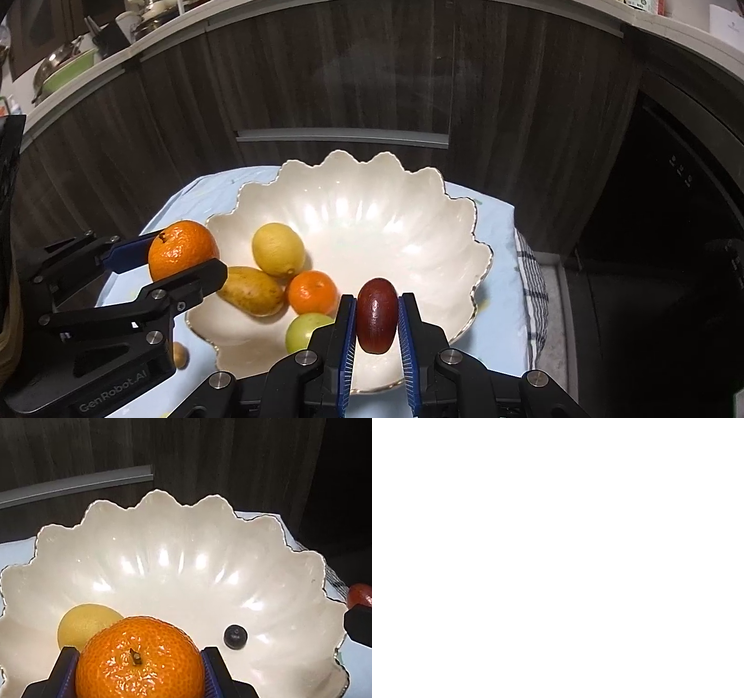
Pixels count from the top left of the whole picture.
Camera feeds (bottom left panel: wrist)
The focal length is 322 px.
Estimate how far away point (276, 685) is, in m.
0.234
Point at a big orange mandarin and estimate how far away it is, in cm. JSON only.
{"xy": [141, 679], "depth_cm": 9.3}
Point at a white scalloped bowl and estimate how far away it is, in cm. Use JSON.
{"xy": [278, 583], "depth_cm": 28.3}
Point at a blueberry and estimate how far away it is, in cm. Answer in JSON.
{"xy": [235, 636], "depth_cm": 26.5}
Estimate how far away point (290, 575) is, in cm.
27.4
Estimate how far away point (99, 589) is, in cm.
31.9
